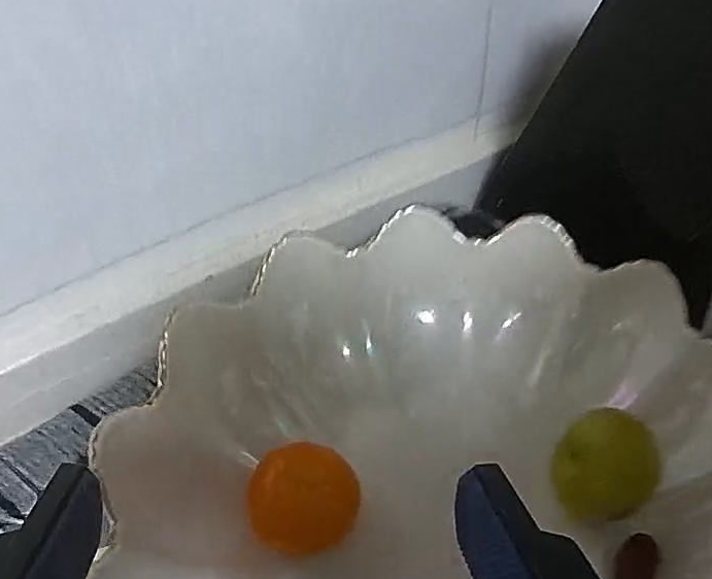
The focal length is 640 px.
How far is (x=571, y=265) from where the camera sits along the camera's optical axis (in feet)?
0.967

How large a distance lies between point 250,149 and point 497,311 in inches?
5.58

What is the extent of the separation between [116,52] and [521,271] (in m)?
0.206

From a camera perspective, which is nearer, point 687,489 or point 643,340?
point 687,489

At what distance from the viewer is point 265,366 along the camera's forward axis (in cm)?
26.9

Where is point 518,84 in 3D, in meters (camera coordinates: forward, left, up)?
(0.396, -0.110, 0.134)

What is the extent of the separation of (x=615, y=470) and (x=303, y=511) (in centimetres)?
12.9

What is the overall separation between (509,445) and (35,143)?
24.4 cm

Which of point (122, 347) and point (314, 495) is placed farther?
point (122, 347)

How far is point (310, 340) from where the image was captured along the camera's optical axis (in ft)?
0.925

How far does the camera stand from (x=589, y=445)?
245 millimetres

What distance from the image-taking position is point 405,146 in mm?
366

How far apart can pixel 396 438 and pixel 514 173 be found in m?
0.169

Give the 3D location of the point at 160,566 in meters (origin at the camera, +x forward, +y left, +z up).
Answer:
(0.202, 0.067, -0.098)

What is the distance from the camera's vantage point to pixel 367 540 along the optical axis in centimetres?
24.8

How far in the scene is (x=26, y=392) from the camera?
269 mm

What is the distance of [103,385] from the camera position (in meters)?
0.294

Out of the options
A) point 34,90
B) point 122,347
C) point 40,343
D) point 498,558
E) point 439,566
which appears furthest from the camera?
point 122,347

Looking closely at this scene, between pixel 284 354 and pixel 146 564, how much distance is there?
0.111m

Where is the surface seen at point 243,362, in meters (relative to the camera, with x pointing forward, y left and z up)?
(0.263, 0.047, -0.031)

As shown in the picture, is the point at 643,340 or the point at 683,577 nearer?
the point at 683,577

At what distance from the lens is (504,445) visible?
281 millimetres

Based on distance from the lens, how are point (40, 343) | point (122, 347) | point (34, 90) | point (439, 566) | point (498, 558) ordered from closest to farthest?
point (498, 558), point (34, 90), point (439, 566), point (40, 343), point (122, 347)
